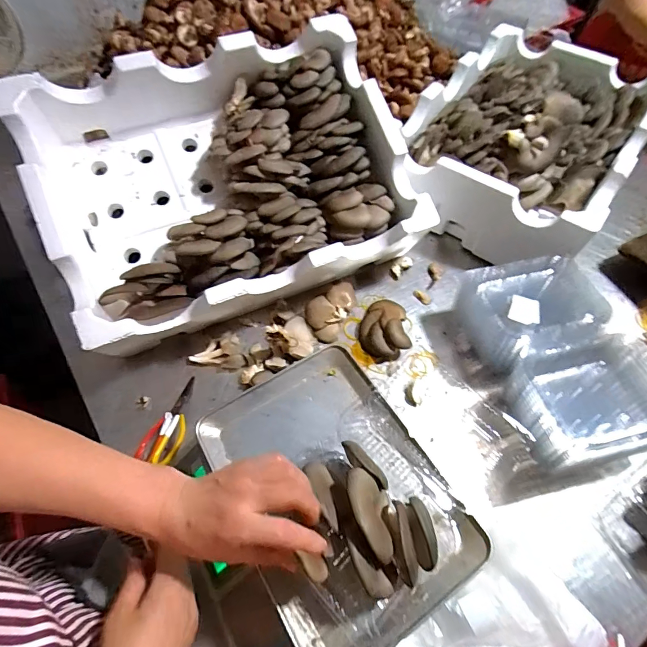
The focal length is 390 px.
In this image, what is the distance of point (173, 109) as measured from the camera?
0.706 meters

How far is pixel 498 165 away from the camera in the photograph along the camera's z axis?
763 millimetres

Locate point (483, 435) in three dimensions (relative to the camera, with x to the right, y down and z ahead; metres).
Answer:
(0.252, 0.177, 0.618)

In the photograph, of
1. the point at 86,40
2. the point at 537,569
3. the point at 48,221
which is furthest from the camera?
the point at 86,40

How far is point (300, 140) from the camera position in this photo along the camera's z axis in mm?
712

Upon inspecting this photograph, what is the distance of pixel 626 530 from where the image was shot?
54.5 cm

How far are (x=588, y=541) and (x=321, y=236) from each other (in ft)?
1.992

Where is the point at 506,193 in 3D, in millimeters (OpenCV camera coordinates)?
(308, -220, 660)

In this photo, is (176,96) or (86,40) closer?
(176,96)

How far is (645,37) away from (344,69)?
2.669ft

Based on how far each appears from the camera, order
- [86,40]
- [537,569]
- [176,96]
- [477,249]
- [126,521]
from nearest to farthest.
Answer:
[126,521] → [537,569] → [176,96] → [477,249] → [86,40]

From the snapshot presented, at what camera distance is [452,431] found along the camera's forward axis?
0.633 m

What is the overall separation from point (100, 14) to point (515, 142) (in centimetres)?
112.9

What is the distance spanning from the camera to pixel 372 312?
696 millimetres

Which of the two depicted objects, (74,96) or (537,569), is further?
(74,96)

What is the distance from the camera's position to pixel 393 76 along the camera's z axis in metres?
0.953

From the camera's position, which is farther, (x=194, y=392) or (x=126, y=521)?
(x=194, y=392)

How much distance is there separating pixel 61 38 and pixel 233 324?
1.030 metres

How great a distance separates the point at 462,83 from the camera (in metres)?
0.886

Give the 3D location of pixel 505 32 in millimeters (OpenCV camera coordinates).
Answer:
(429, -685, 924)

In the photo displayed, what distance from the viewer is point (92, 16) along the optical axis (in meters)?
1.063

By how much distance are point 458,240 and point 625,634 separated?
2.133 ft

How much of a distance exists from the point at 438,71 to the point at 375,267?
0.644 meters
